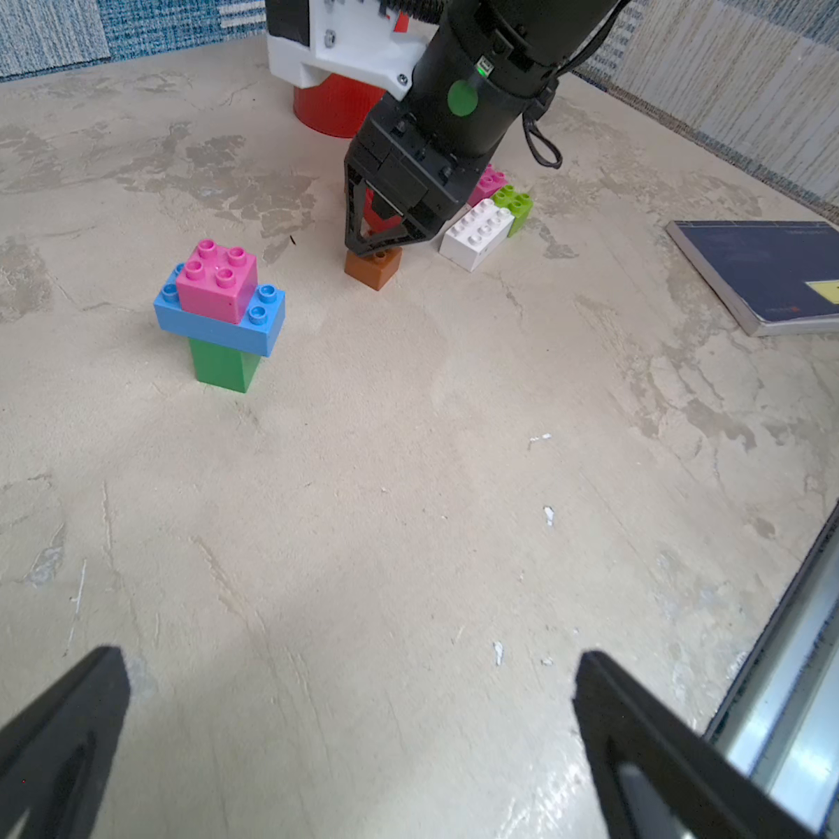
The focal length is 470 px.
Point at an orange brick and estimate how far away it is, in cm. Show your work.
Location: (370, 269)
Opposite edges: (346, 273), (398, 267)
Span in pixels = sqrt((398 - 346)^2 + (273 - 267)^2) = 52 px
Real span: about 3.8 cm
Distance from the camera = focal length * real span / span in pixels = 470 * 3.8 / 52 = 34.3 cm
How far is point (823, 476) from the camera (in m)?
0.30
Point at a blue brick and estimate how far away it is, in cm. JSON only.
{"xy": [245, 336], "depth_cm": 24.4}
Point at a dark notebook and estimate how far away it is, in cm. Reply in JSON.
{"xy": [794, 277], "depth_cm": 39.9}
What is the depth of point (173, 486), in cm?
24.9
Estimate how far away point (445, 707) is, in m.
0.21
